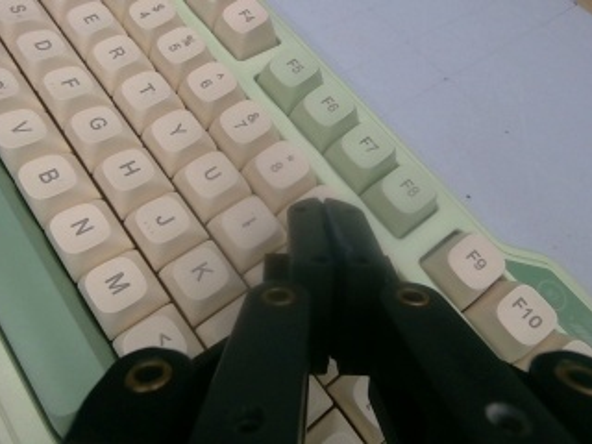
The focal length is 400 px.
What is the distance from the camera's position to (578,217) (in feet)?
0.61

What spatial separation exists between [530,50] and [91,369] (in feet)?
0.90

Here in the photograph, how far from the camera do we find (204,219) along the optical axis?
116 millimetres

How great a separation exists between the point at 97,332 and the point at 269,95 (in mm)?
92

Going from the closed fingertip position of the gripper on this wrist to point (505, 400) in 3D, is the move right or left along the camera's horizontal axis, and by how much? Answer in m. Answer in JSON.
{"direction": "right", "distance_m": 0.020}

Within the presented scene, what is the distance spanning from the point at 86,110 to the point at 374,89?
131mm

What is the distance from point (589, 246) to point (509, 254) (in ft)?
0.26

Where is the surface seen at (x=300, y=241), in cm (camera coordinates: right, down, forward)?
(0.1, 0.4, 8.4)

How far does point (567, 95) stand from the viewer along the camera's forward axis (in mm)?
227

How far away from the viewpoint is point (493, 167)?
0.19 meters

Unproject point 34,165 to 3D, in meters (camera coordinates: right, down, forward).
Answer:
(-0.073, -0.016, 0.110)

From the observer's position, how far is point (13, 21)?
0.430ft

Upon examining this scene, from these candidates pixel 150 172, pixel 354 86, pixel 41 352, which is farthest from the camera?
pixel 354 86

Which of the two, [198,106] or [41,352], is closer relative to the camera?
[41,352]

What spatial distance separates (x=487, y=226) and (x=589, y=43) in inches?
6.95

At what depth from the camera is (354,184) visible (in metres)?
0.13

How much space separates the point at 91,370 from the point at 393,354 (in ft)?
0.23

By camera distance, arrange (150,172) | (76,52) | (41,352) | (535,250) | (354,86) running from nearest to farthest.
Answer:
(41,352)
(150,172)
(76,52)
(535,250)
(354,86)

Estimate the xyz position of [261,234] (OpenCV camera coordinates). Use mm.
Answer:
(-10, 3, 113)

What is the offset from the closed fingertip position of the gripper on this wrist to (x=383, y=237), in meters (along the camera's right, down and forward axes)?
(0.020, -0.002, 0.012)

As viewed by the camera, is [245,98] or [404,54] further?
[404,54]

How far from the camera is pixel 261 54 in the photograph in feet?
0.49

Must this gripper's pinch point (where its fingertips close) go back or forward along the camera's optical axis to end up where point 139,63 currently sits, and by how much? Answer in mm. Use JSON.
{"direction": "forward", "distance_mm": 20}

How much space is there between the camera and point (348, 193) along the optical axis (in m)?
0.13

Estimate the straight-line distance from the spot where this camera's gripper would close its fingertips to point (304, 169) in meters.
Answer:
0.03

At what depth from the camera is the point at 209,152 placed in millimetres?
123

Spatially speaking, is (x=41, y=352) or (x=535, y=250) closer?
(x=41, y=352)
